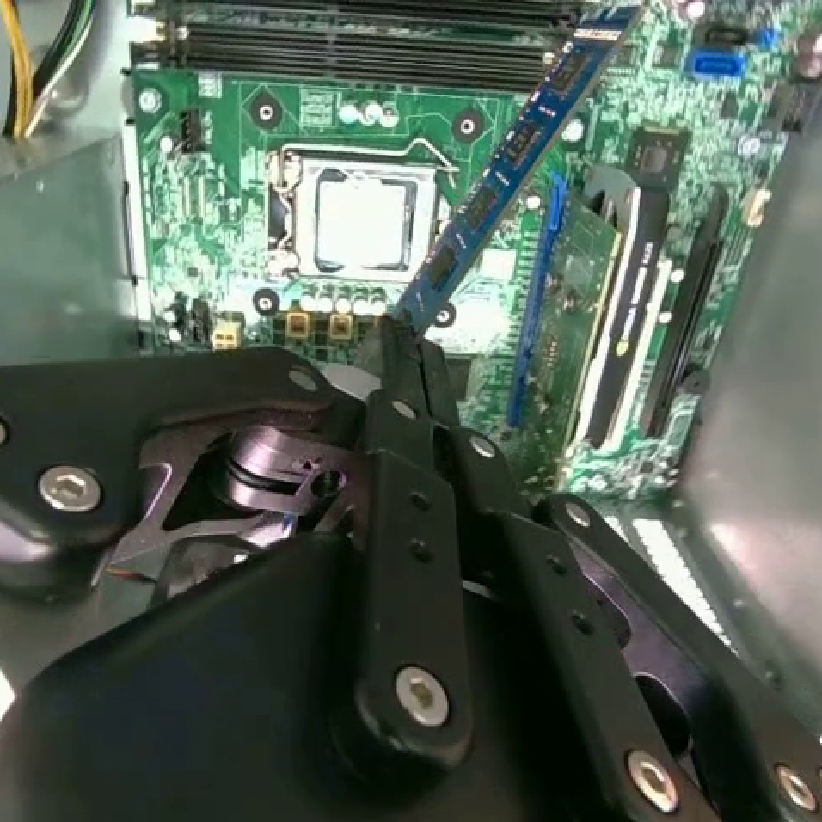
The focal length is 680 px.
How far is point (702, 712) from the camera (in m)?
0.09
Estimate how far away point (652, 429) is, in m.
0.30
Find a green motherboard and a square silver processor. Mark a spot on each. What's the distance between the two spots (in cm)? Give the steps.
Green motherboard: at (301, 196), depth: about 26.1 cm
Square silver processor: at (365, 214), depth: about 26.3 cm
Difference across the image: about 2.5 cm
Depth difference = 26.3 - 26.1 = 0.2 cm
Total distance = sqrt(difference across the image^2 + depth difference^2) = sqrt(2.5^2 + 0.2^2) = 2.5 cm
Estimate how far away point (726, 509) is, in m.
0.29
